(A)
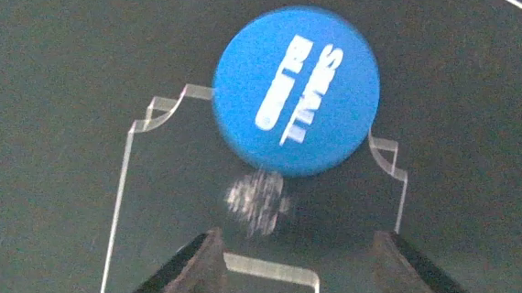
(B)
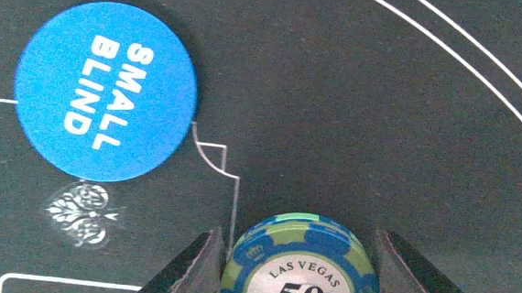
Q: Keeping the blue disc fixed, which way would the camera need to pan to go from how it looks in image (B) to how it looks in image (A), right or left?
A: left
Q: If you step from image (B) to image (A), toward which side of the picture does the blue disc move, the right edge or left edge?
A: right edge
